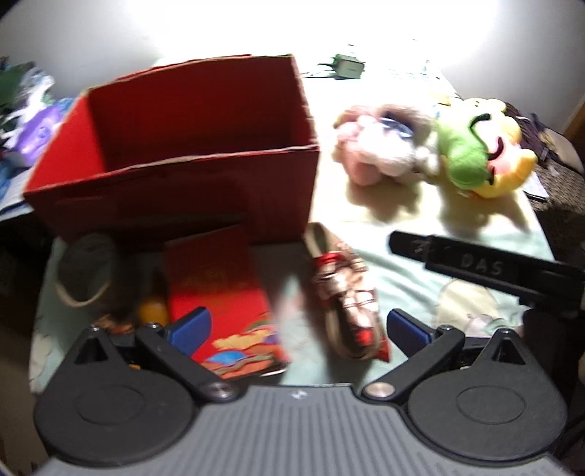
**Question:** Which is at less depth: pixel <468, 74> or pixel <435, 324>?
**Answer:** pixel <435, 324>

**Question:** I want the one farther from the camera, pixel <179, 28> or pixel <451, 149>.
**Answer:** pixel <179, 28>

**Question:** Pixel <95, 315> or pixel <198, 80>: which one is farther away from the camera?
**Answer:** pixel <198, 80>

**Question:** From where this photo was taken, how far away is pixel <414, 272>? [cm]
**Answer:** 27.0

